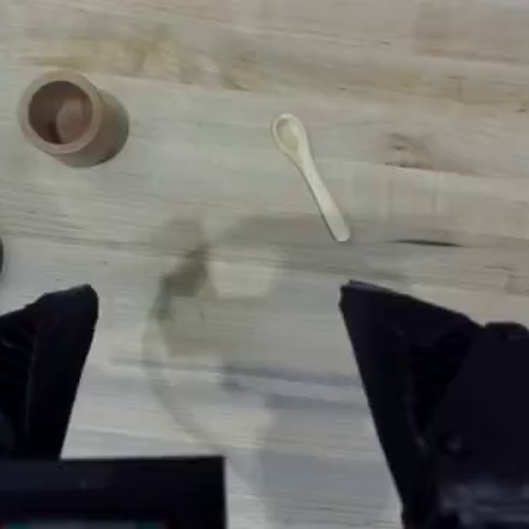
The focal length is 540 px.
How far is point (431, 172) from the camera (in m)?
0.432
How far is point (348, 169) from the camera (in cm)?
43.0
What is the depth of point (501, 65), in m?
0.433
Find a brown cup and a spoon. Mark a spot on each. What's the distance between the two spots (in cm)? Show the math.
Brown cup: at (72, 122), depth ~ 41.6 cm
Spoon: at (288, 131), depth ~ 42.6 cm
Gap in the image plane ~ 16.9 cm
Depth gap = 42.6 - 41.6 = 1.0 cm
Straight-line distance = sqrt(gap in the image plane**2 + depth gap**2) = sqrt(16.9**2 + 1.0**2) = 16.9 cm
